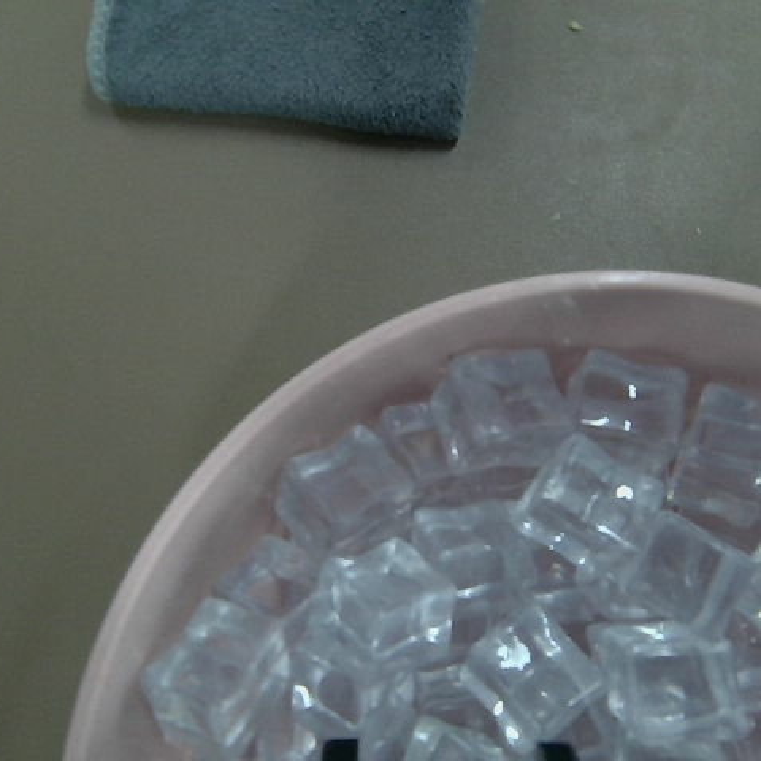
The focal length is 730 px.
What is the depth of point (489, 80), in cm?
24.8
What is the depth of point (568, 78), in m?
0.248
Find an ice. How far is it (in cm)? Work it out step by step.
Pixel: (630, 403)
Opposite edges: (568, 397), (682, 424)
Size in pixels = sqrt((682 - 568)^2 + (424 - 397)^2) = 117 px
Physical size: about 2.6 cm
Distance from the camera = focal length * physical size / size in pixels = 730 * 2.6 / 117 = 16.2 cm
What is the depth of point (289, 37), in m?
0.239
